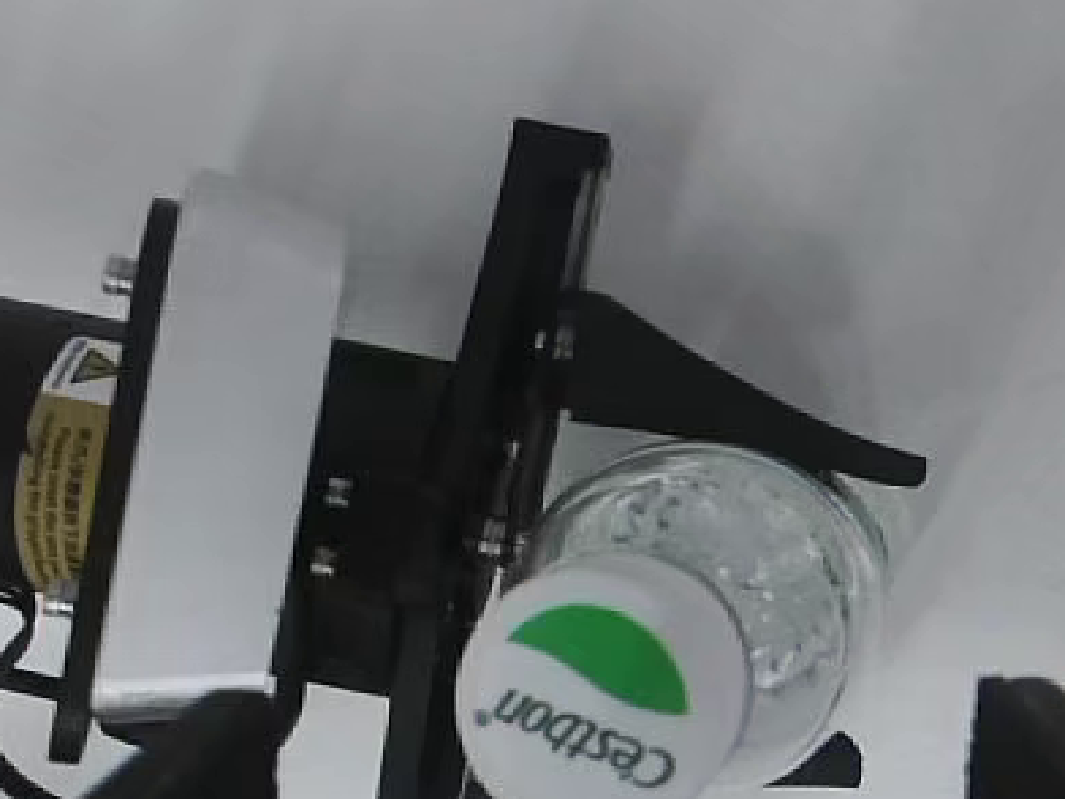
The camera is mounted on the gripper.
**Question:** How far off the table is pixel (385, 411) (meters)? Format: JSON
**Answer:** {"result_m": 0.096}

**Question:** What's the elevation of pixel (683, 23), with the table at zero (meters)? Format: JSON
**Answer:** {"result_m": 0.000}

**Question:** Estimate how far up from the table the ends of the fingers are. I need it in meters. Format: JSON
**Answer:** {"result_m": 0.202}

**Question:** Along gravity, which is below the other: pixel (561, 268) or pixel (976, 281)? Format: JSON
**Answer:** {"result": "pixel (976, 281)"}

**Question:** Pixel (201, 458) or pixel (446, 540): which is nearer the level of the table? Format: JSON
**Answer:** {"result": "pixel (446, 540)"}

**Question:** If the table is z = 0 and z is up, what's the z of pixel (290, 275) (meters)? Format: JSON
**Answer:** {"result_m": 0.154}

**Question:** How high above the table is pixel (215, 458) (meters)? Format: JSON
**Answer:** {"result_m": 0.162}

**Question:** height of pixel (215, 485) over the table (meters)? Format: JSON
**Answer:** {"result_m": 0.162}

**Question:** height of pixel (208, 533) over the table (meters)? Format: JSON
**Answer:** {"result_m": 0.162}

